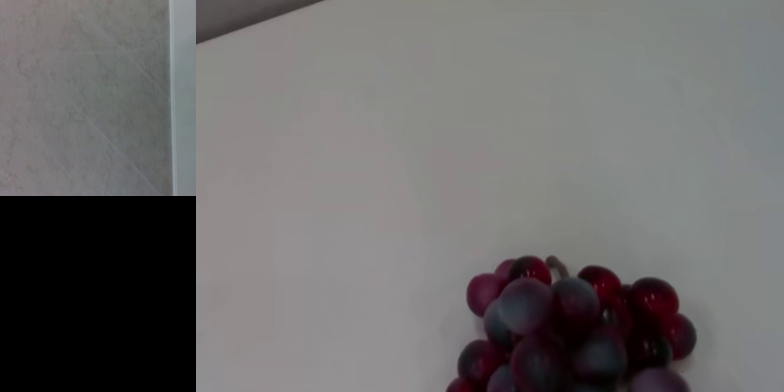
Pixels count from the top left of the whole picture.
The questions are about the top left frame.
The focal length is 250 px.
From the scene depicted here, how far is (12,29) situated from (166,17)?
0.317 metres

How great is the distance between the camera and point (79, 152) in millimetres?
498

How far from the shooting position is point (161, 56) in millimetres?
524

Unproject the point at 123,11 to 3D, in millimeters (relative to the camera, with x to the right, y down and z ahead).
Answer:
(52, -179, 515)

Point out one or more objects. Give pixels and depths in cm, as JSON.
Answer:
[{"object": "pale wall panel", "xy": [70, 98], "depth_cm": 49.7}]

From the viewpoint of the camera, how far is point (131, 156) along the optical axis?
0.513 metres

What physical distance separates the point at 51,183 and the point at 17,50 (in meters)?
0.267

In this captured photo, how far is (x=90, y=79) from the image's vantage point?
1.652ft

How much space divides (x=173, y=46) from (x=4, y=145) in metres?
0.394

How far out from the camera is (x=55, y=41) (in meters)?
0.496

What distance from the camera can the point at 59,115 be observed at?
1.620 feet

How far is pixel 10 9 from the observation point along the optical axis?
487 millimetres

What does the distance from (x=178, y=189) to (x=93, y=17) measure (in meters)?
0.400

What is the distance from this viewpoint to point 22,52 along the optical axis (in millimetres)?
487

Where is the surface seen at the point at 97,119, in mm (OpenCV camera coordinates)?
(-1, 43, 504)
